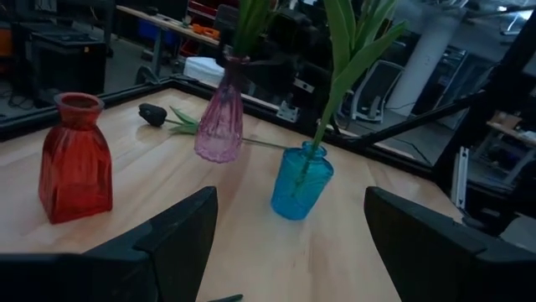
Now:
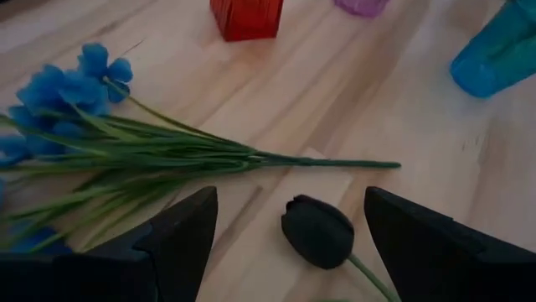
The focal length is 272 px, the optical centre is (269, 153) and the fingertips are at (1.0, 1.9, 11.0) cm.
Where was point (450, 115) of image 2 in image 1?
[279, 239]
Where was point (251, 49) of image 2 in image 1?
[83, 225]
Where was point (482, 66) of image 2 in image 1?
[291, 198]
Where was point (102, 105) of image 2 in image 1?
out of view
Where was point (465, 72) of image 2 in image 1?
[280, 204]
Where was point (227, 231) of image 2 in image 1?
out of view
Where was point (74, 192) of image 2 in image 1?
out of view
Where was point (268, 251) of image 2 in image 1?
out of view
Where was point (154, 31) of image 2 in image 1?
out of view
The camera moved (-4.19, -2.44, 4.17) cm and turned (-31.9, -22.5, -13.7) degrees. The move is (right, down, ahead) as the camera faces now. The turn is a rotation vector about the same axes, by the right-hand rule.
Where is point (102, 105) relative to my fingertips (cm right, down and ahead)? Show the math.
Same point in image 1: out of view, so can't triangulate
Depth: about 16.9 cm
Right of the camera = (x - centre x) * depth / focal length = (102 - 269) * 16.9 / 272 = -10.4 cm
Down from the camera = (y - centre y) * depth / focal length = (105 - 153) * 16.9 / 272 = -3.0 cm
From the fingertips = (right, down, depth) - fingertips = (-10.4, -3.0, 16.9) - (1.0, 1.9, 11.0) = (-11.4, -4.9, 5.9) cm
Would closing now pinch that exact spot? no
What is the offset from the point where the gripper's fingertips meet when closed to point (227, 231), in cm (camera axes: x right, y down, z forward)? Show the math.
Same point in image 1: out of view, so can't triangulate
Depth: about 17.2 cm
Right of the camera = (x - centre x) * depth / focal length = (227 - 269) * 17.2 / 272 = -2.7 cm
Down from the camera = (y - centre y) * depth / focal length = (231 - 153) * 17.2 / 272 = 4.9 cm
From the fingertips = (right, down, depth) - fingertips = (-2.7, 4.9, 17.2) - (1.0, 1.9, 11.0) = (-3.7, 3.0, 6.2) cm
Would closing now pinch that exact spot? no
